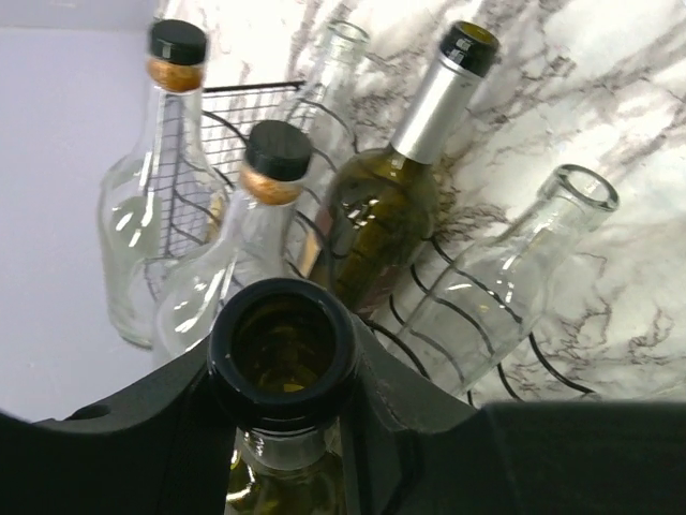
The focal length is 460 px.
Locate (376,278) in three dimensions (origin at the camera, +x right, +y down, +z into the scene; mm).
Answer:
(22, 14, 312)

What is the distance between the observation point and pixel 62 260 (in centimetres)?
50.8

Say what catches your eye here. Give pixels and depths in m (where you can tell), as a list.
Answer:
- open clear bottle [510,269]
- foil-capped bottle [397,197]: 0.277 m
- wine bottle [284,348]: 0.121 m
- rack [221,129]

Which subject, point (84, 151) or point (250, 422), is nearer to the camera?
point (250, 422)

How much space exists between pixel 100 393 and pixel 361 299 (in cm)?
34.7

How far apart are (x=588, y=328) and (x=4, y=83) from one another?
2.136 ft

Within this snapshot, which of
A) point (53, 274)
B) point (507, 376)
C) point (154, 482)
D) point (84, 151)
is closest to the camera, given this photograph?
point (154, 482)

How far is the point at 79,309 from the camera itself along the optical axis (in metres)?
0.503

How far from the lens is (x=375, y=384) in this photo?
3.45 inches

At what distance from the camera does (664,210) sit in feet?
0.765

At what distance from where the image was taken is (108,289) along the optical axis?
362mm

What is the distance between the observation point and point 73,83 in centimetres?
57.3

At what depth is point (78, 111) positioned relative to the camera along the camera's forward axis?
568 mm

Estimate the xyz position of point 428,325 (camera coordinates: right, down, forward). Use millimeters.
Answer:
(58, 47, 324)

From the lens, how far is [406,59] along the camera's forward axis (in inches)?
12.69

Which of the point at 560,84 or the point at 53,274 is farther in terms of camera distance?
the point at 53,274

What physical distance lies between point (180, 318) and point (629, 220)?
0.816 ft

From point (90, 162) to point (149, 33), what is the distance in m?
0.401
